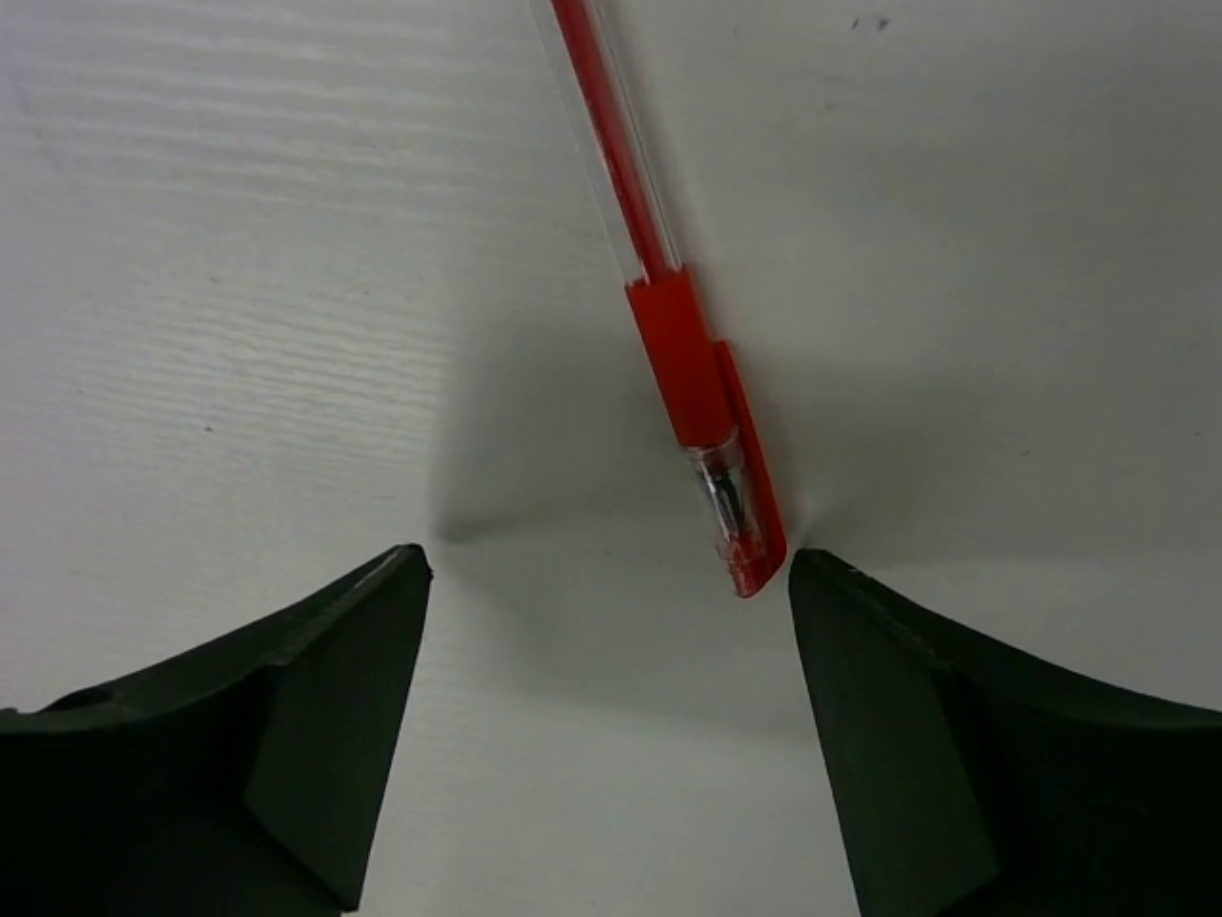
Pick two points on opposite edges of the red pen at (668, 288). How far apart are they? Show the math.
Physical size ≈ 1.0 cm
Opposite edges: (630, 302), (692, 280)
Apparent size = sqrt((692 - 630)^2 + (302 - 280)^2) = 66 px
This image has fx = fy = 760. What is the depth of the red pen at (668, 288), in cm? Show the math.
Depth = focal length * physical size / apparent size = 760 * 1.0 / 66 = 11.5 cm
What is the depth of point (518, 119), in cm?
11.1
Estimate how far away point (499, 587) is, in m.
0.163
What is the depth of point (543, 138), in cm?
11.3
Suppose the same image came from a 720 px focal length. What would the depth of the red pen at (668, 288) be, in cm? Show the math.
Depth = focal length * physical size / apparent size = 720 * 1.0 / 66 = 10.9 cm
